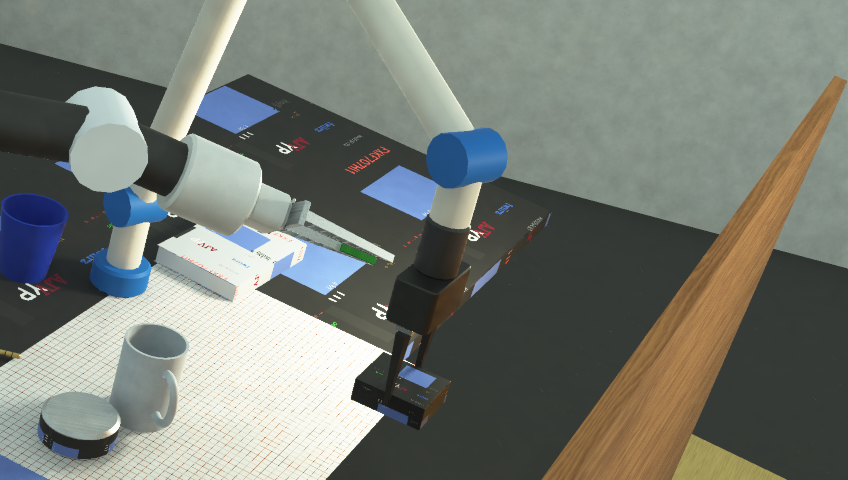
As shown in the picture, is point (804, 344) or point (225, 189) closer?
point (225, 189)

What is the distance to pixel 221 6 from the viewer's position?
178.1 centimetres

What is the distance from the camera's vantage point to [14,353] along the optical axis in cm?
180.6

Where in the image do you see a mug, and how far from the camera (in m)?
[149, 377], 1.724 m

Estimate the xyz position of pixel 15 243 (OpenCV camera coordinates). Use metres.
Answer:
(-0.500, 0.004, 1.925)

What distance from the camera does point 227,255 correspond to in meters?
2.116

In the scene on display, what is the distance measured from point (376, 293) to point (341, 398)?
290mm

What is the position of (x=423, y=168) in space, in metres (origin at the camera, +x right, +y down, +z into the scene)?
(-0.001, -0.119, 2.624)

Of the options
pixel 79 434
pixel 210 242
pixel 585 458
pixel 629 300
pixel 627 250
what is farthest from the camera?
pixel 627 250

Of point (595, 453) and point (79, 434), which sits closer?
point (595, 453)

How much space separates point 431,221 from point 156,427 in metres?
0.416

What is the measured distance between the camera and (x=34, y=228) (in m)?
1.911

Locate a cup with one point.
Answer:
(29, 236)

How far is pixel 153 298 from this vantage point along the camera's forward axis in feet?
6.610

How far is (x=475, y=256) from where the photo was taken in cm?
239.0

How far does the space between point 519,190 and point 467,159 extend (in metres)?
3.514

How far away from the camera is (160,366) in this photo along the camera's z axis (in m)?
1.720

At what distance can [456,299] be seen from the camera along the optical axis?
1664mm

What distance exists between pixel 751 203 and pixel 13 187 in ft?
3.300
